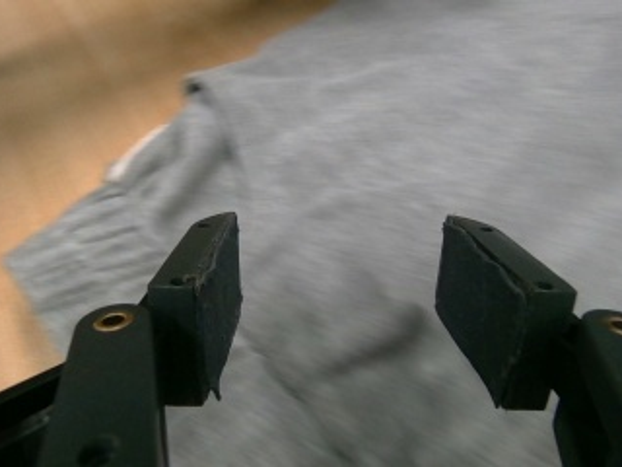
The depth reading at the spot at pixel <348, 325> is 13.7 centimetres.
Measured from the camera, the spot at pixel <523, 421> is 11.9 centimetres away.
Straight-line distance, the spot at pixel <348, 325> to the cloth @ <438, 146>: 8.7 centimetres.
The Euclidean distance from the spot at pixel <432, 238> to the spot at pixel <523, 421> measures 6.3 centimetres.
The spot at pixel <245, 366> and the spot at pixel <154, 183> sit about 8.8 centimetres from each other.
